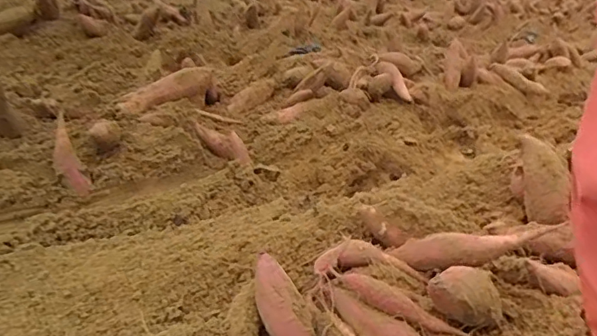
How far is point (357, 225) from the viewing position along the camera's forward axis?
2.851 feet

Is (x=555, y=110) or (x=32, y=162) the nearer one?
(x=32, y=162)

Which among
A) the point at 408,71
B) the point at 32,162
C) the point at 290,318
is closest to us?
the point at 290,318

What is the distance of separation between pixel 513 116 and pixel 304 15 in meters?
1.19

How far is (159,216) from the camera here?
3.312 ft

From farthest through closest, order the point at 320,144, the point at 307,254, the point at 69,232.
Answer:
the point at 320,144
the point at 69,232
the point at 307,254

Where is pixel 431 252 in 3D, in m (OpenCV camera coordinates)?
(0.196, 0.124, 0.759)

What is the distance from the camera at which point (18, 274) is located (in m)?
0.76

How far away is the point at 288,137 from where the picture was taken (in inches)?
56.09

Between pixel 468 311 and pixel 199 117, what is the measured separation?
901 millimetres

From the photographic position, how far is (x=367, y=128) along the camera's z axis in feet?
5.07

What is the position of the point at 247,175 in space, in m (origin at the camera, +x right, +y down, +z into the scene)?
(-0.112, 0.016, 1.138)

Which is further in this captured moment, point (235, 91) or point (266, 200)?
point (235, 91)

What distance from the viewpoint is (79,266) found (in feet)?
2.60

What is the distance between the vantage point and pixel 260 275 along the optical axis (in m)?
0.68

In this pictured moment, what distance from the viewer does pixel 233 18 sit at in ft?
8.13

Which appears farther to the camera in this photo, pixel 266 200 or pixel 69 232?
pixel 266 200

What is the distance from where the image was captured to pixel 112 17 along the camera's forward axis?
1.92 meters

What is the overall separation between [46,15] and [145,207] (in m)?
1.12

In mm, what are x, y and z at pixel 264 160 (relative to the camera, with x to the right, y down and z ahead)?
(-91, -20, 1356)

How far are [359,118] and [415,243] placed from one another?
2.700ft

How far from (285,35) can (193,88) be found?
3.768 ft

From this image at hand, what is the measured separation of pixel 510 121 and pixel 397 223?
4.259 ft
